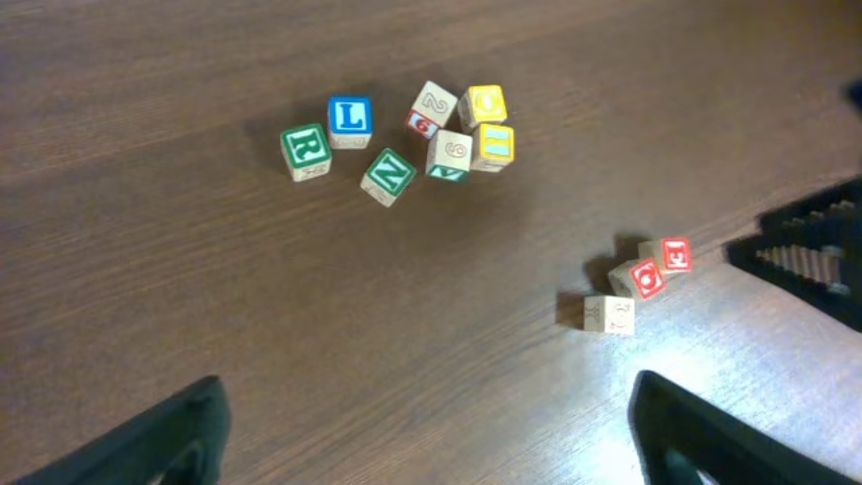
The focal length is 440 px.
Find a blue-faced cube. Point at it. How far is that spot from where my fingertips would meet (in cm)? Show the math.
Where the fingertips would meet: pixel (427, 398), depth: about 9.5 cm
Blue-faced cube: pixel (352, 120), depth: about 33.3 cm
Forward = object depth - fingertip depth = 33.3 - 9.5 = 23.8 cm
Right of the fingertips: about -6.0 cm
Down from the fingertips: about -12.7 cm
Straight-line distance = sqrt(forward^2 + right^2 + down^2) = sqrt(23.8^2 + (-6.0)^2 + (-12.7)^2) = 27.6 cm
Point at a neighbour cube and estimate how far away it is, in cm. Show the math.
Location: (447, 166)
Edges: (444, 179), (454, 132)
Size in pixels = sqrt((454 - 444)^2 + (179 - 132)^2) = 48 px
Real size: about 3.9 cm
Distance from the camera = focal length * real size / size in pixels = 440 * 3.9 / 48 = 35.8 cm
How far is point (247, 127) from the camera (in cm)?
34.2
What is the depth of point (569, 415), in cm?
37.5
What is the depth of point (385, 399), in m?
0.335
